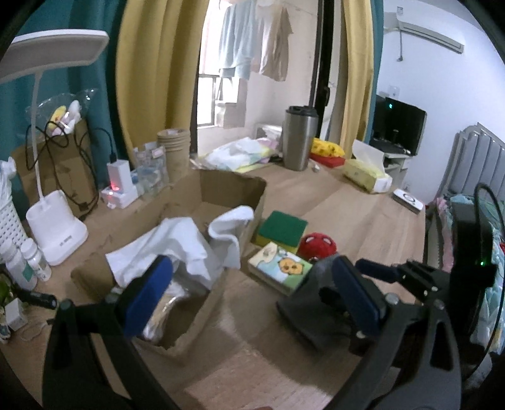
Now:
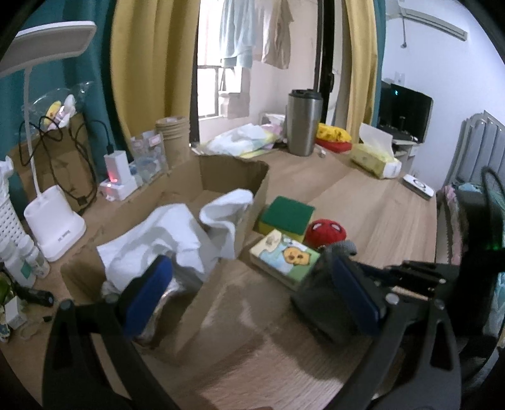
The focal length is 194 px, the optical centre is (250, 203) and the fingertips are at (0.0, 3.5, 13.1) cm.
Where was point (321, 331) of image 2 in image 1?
[306, 338]
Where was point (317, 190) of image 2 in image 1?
[310, 204]
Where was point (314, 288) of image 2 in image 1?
[305, 295]
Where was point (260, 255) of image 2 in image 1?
[258, 265]
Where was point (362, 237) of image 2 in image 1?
[351, 250]
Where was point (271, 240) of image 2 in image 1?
[268, 251]
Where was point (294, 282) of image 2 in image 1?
[288, 289]
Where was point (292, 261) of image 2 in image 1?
[287, 271]
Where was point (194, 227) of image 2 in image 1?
[200, 239]
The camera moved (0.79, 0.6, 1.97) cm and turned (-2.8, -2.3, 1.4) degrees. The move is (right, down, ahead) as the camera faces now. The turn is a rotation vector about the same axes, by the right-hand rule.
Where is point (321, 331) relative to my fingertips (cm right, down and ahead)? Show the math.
In image 1: (306, 338)
Lens distortion: too large to triangulate
Depth by eye ≈ 14.4 cm
Right of the camera ≈ 6.6 cm
Down from the camera ≈ 12.1 cm
From the fingertips = (right, down, depth) − fingertips = (6.6, 12.1, 14.4) − (0.0, 3.5, 13.1) = (6.6, 8.6, 1.3) cm
If I closed now, would that point be between the fingertips? no
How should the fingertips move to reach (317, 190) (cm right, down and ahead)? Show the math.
In image 1: (310, 204)
Lens distortion: small
Without the rotation = (310, 204) rotated by (2.8, 2.3, -1.4) degrees = (319, 193)
Shift in y = 193 − 190 = 3 px, too small to triangulate
Depth by eye ≈ 34.7 cm
Right of the camera ≈ 12.4 cm
Down from the camera ≈ -2.5 cm
From the fingertips = (right, down, depth) − fingertips = (12.4, -2.5, 34.7) − (0.0, 3.5, 13.1) = (12.4, -6.0, 21.6) cm
If I closed now, would that point be between the fingertips? no
